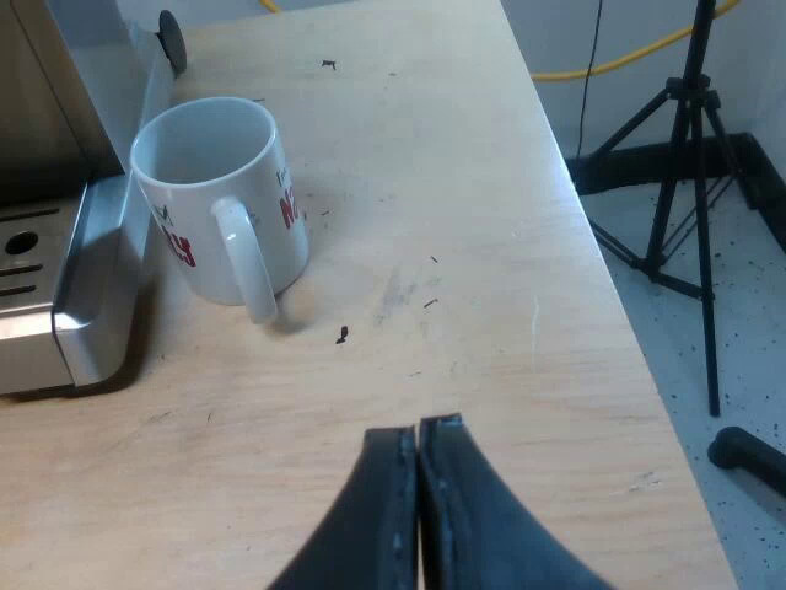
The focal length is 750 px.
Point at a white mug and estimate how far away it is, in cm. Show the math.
Position in the image: (209, 165)
Edges: (189, 103), (262, 322)
Apparent size = √((262 - 189)² + (322 - 103)²) = 231 px
Real size ≈ 13.9 cm
Distance from the camera = focal length × real size / apparent size = 750 × 13.9 / 231 = 45.1 cm
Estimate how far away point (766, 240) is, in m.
1.521
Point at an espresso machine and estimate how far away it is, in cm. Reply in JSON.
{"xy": [86, 76], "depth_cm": 44.0}
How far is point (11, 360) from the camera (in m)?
0.401
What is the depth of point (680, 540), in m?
0.343
